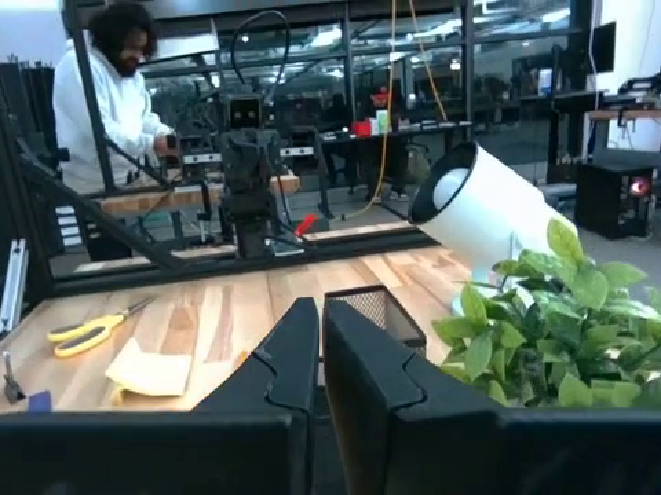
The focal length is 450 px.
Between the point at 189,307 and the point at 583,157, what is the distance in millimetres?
3964

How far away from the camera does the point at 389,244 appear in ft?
2.669

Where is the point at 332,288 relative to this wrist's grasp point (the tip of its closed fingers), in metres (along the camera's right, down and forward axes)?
(0.002, 0.042, 0.561)

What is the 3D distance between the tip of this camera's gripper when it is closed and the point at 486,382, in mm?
181

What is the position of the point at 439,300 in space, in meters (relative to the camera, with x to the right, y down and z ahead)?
(0.140, 0.069, 0.604)

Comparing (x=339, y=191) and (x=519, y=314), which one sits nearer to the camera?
(x=519, y=314)

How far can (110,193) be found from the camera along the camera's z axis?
1.771m

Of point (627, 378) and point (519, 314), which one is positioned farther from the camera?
point (519, 314)

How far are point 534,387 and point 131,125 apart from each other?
6.669ft

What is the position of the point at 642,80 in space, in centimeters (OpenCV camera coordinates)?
(229.2, -123.9, 353.9)

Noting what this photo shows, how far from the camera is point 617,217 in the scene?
3.320m

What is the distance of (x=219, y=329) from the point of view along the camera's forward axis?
0.565 meters

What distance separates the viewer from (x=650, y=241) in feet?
10.694

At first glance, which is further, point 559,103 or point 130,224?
point 559,103

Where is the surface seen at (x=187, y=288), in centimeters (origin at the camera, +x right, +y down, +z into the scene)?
(-23.3, 6.6, 71.2)

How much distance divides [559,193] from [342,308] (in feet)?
13.634

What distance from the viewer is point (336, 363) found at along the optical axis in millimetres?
91

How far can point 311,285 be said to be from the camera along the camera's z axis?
68.8 cm

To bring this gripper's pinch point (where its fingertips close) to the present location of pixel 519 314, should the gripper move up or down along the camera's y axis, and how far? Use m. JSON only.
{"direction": "down", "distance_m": 0.026}

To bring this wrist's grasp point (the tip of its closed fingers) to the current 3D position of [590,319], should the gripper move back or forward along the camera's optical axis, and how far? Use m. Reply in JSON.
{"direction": "forward", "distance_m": 0.143}

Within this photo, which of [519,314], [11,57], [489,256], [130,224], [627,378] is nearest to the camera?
[627,378]

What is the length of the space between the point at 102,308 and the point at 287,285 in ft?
0.934

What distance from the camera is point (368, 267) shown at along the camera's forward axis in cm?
74.2

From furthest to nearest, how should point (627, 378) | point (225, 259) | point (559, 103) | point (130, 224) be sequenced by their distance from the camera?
1. point (559, 103)
2. point (130, 224)
3. point (225, 259)
4. point (627, 378)

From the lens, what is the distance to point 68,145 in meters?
1.836

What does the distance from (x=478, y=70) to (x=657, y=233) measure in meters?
2.136

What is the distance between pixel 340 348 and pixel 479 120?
489.5cm
